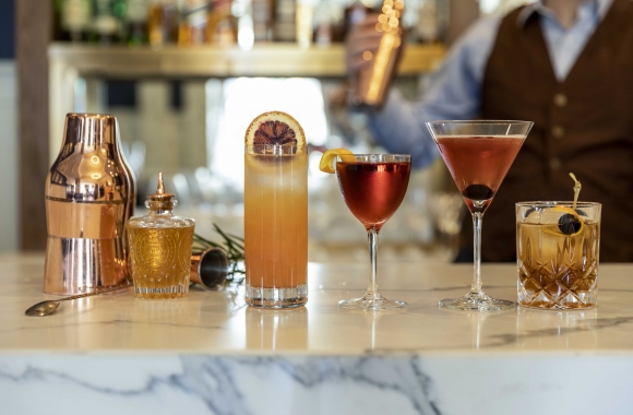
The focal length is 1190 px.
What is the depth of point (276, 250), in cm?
110.3
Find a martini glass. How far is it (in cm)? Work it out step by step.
Position in the image: (477, 184)
Endpoints: (475, 308), (481, 120)
Apparent size = sqrt((481 - 475)**2 + (308 - 120)**2) = 188 px
Physical size ~ 18.3 cm
Depth = focal length * physical size / apparent size = 1190 * 18.3 / 188 = 115.8 cm
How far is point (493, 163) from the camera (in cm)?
115.8
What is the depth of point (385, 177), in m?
1.128
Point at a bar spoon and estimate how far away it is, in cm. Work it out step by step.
Position in the image: (56, 303)
Endpoints: (24, 312), (131, 284)
Apparent size = sqrt((131 - 24)**2 + (312 - 284)**2) = 111 px
Physical size ~ 9.9 cm
Depth = focal length * physical size / apparent size = 1190 * 9.9 / 111 = 106.1 cm
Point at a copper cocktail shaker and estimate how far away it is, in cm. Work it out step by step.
Position in the image: (87, 208)
Endpoints: (81, 293), (94, 114)
Apparent size = sqrt((94 - 81)**2 + (293 - 114)**2) = 179 px
Physical size ~ 17.7 cm
Depth = focal length * physical size / apparent size = 1190 * 17.7 / 179 = 117.7 cm
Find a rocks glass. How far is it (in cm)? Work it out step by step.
Position in the image: (558, 255)
Endpoints: (558, 202), (559, 309)
Apparent size = sqrt((559 - 558)**2 + (309 - 202)**2) = 107 px
Physical size ~ 10.0 cm
Depth = focal length * physical size / apparent size = 1190 * 10.0 / 107 = 111.2 cm
